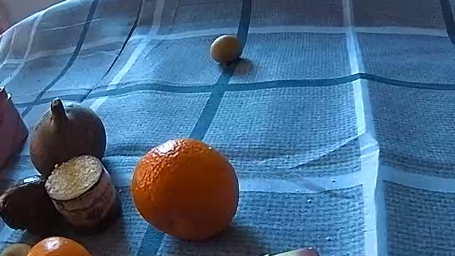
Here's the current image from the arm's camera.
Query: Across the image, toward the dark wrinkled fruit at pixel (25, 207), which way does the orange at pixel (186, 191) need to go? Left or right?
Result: Left.
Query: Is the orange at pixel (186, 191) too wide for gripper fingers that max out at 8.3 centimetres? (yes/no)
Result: No.
